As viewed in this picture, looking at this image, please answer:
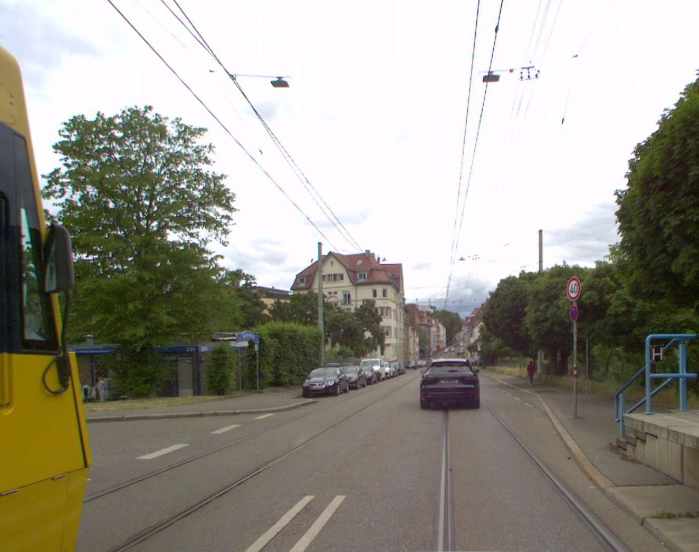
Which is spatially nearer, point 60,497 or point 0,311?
point 0,311

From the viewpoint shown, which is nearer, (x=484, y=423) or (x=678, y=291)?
(x=678, y=291)

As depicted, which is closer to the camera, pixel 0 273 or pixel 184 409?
pixel 0 273

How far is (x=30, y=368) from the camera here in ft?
10.5

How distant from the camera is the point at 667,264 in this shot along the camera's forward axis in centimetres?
909

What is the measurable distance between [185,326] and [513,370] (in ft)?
115

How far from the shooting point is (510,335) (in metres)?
30.5

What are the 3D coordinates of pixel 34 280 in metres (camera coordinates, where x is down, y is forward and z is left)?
(0.06, 3.34, 1.75)

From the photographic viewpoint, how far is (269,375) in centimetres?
2777

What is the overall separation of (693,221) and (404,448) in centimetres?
630

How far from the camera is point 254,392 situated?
2638 centimetres

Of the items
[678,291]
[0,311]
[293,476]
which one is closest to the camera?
[0,311]

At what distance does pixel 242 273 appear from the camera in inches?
3285

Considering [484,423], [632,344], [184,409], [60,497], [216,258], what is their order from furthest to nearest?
[216,258], [184,409], [632,344], [484,423], [60,497]

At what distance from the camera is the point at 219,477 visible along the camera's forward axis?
7.29 m

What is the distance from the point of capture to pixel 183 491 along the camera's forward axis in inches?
263

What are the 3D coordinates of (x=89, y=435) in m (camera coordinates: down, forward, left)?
(1.05, 3.58, 1.65)

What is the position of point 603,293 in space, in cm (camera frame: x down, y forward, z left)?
(52, 1603, -854)

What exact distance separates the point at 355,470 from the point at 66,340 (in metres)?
4.79

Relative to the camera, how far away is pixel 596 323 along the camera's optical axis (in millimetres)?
16040

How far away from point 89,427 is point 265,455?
5770 mm

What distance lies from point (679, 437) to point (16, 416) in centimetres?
478

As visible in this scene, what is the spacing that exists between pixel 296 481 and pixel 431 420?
7.11 m
